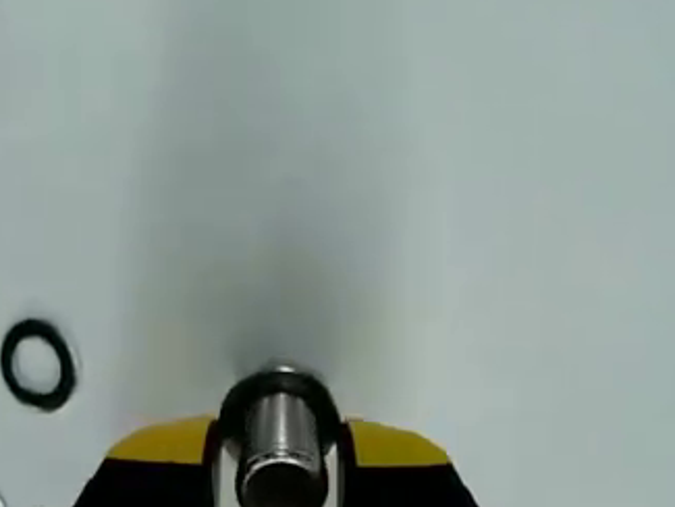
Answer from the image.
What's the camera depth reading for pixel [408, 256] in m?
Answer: 0.152 m, roughly.
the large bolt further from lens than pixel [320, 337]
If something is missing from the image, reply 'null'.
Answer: no
